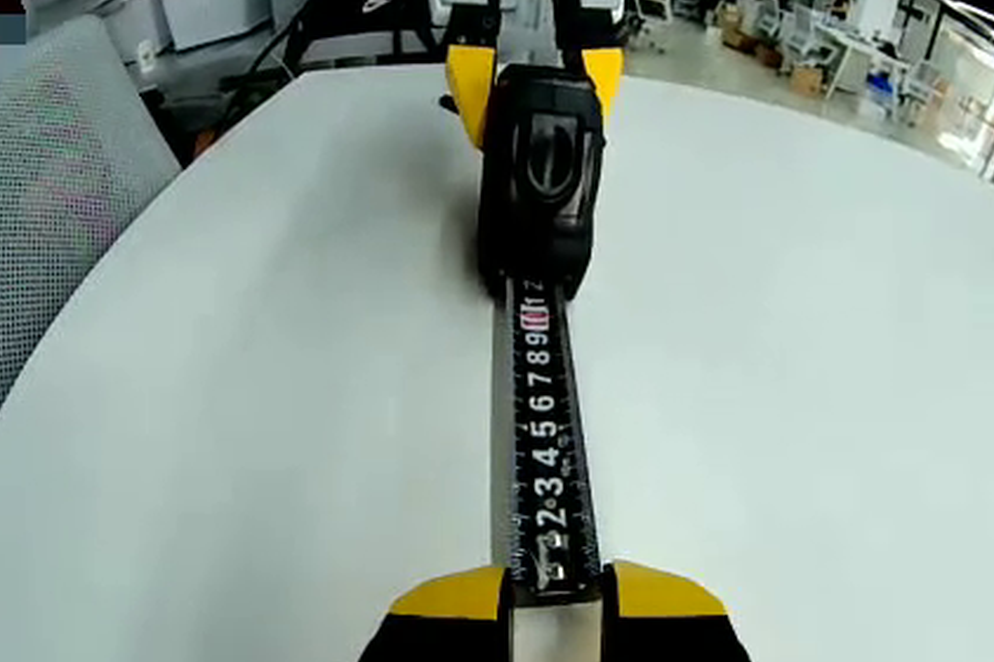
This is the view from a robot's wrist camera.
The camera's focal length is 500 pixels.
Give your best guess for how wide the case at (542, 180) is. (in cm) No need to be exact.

5

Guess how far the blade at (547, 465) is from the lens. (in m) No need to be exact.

0.14

